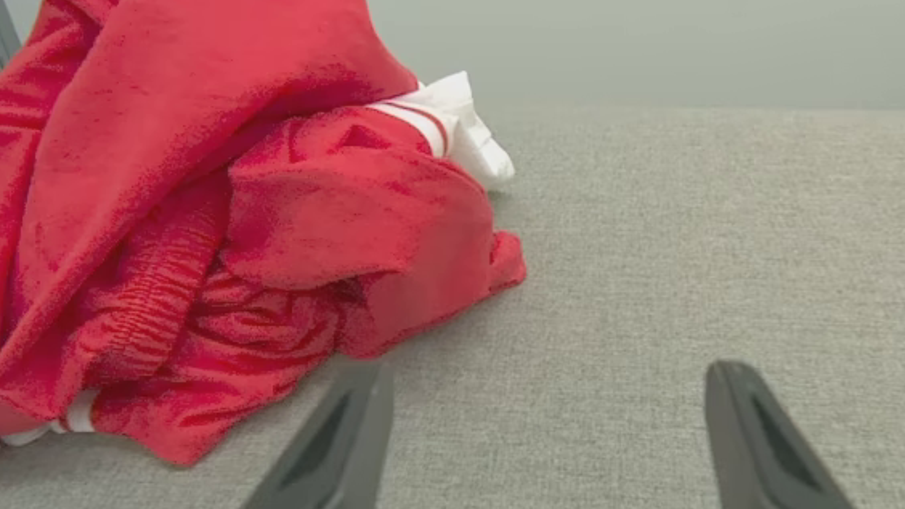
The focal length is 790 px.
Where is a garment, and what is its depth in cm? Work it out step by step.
Position in the image: (186, 207)
Endpoints: (39, 11), (257, 409)
Span in the image = √((257 - 39)² + (409 - 11)²) = 454 px
Real span ≈ 15.5 cm
Distance = focal length × real span / span in the image = 790 × 15.5 / 454 = 27.0 cm
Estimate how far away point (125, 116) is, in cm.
23.9
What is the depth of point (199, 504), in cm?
24.8
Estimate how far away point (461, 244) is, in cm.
24.8
